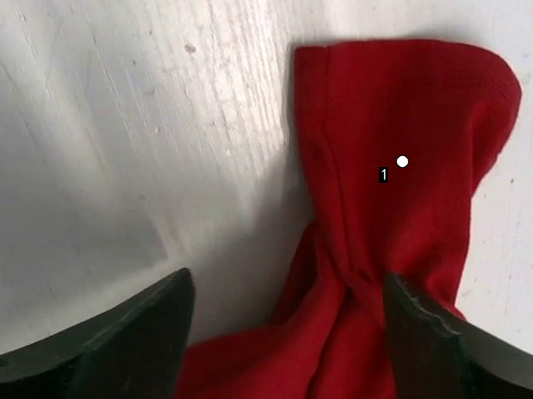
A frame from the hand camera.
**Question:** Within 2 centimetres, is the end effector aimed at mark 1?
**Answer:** Nope

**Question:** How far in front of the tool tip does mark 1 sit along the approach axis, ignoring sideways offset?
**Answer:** 3.8 centimetres

